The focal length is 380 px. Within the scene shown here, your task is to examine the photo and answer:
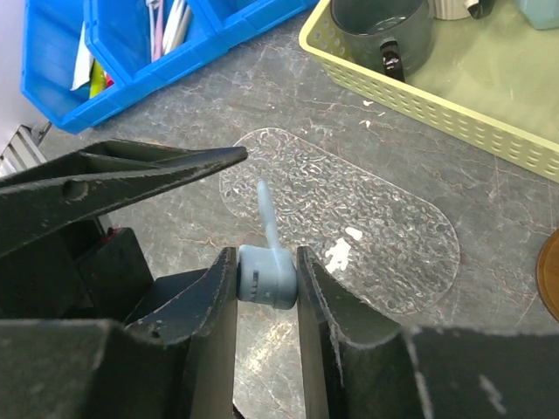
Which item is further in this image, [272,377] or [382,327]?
[272,377]

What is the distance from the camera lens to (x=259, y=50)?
505 mm

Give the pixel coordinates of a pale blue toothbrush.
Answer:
(267,219)

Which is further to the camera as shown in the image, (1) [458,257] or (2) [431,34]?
(2) [431,34]

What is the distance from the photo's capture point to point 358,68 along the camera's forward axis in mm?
340

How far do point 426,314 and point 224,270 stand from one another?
0.935ft

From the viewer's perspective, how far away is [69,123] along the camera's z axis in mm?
575

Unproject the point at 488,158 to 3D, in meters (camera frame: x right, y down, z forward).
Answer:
(0.195, -0.048, 0.353)

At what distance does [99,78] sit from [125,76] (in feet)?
0.395

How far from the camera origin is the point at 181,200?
19.81 inches

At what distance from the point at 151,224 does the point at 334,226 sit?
0.262 m

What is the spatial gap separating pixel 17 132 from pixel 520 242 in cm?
84.4

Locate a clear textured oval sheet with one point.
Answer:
(360, 219)

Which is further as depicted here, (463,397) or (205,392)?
(205,392)

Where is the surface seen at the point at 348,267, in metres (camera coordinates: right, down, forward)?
(0.070, 0.059, 0.387)

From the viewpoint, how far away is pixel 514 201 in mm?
336

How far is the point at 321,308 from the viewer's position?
0.085 m

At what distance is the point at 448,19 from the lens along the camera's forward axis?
1.272 feet

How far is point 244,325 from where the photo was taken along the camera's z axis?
423mm
